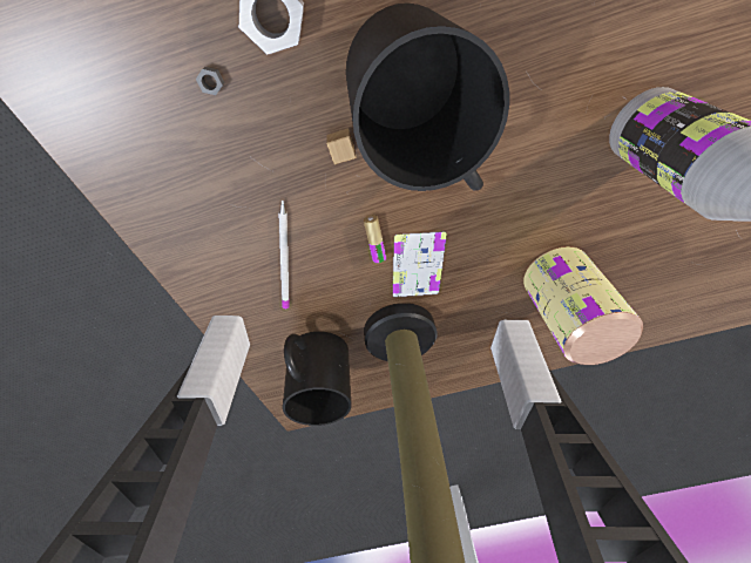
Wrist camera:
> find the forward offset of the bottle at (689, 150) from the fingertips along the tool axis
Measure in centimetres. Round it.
18 cm.
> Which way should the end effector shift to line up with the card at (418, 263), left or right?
Right.
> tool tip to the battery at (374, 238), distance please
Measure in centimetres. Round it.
26 cm.
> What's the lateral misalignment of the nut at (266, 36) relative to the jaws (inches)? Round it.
3 in left.
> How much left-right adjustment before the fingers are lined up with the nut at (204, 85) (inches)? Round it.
5 in left.
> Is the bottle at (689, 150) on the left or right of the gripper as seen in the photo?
Right.
